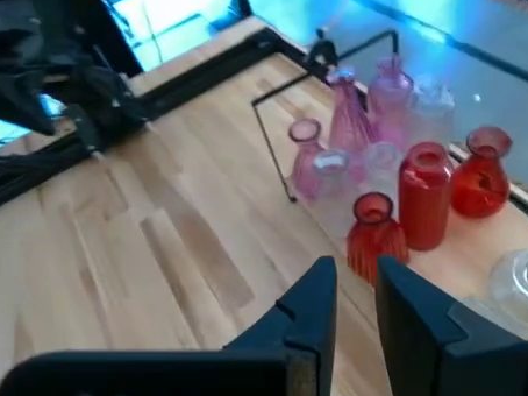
From the end effector fingertips to the pink vase at (x=351, y=129) it is 14.0 inches.
The fingertips would draw even with the red vase at (x=480, y=178) after a forward move of 11.7 inches.
The sideways correction needed to align the end effector with the red vase at (x=480, y=178) is 6.5 inches right.
